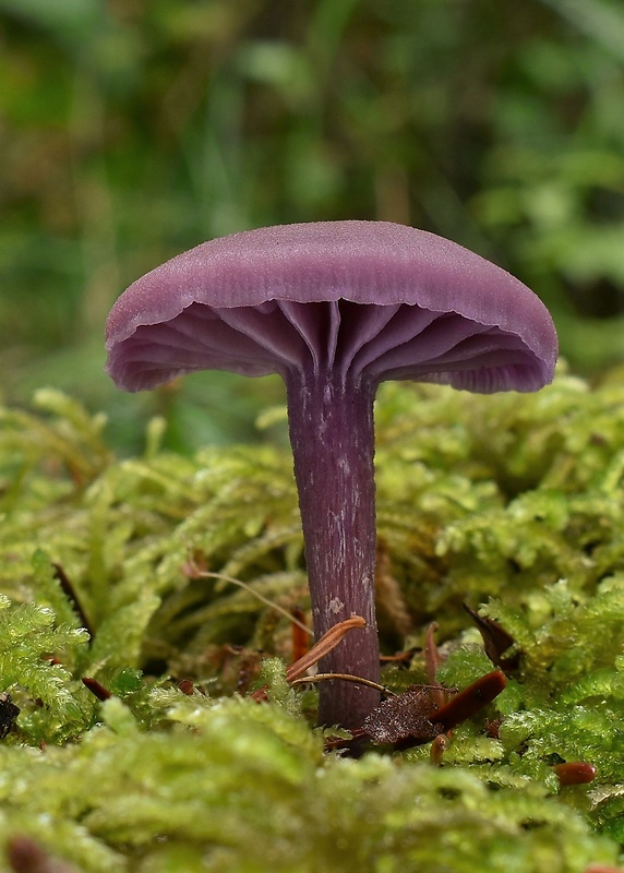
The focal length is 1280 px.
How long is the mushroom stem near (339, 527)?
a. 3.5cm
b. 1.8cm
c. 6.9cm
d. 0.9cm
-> a.
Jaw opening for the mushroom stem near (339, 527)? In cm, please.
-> 0.7cm.
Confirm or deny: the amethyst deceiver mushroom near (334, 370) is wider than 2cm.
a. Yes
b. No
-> a.
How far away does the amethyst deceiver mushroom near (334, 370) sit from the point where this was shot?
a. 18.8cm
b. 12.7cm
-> b.
